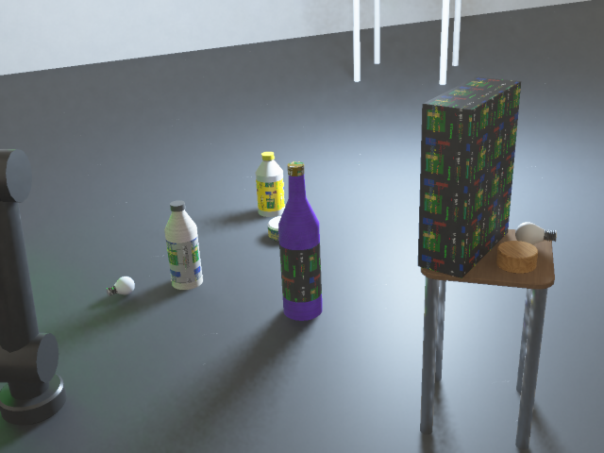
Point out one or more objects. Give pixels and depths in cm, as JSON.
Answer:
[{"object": "bulb", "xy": [122, 286], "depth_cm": 142.2}, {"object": "bottle", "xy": [299, 251], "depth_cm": 126.2}]

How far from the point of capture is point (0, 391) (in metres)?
1.109

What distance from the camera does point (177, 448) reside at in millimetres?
1022

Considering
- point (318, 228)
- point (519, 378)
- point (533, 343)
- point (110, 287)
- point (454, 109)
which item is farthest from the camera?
point (110, 287)

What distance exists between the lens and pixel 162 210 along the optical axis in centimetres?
184.3

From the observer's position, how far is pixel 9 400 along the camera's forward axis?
108.6 cm

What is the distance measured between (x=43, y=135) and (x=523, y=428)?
2.095 m

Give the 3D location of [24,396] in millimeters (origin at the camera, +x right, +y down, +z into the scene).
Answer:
(-433, 265, 1084)

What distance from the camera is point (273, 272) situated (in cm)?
150.5

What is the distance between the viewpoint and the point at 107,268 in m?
1.556

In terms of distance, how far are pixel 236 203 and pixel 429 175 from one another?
1058mm

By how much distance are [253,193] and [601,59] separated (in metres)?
2.167

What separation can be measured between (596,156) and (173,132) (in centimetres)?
141.4

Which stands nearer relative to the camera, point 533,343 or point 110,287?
point 533,343

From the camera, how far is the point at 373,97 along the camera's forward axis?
2.823m

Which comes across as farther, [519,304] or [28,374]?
[519,304]

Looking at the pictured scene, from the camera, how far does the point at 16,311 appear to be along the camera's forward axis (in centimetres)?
103.8

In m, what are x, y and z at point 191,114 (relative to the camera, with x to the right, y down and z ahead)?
(-0.432, -0.436, 2.709)
